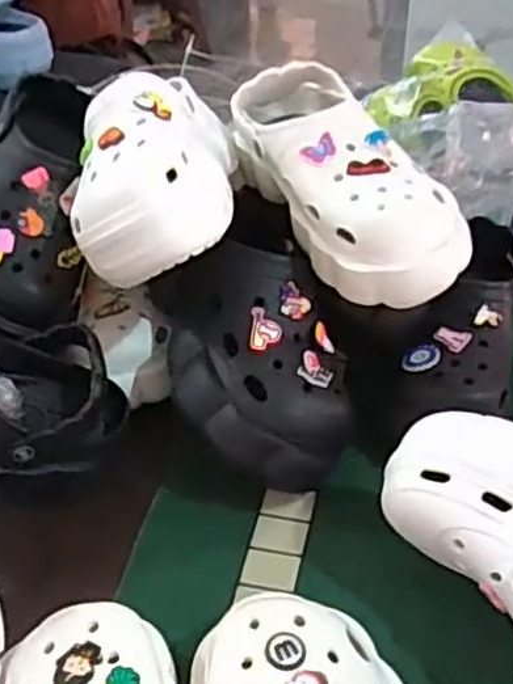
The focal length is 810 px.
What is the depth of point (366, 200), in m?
0.596
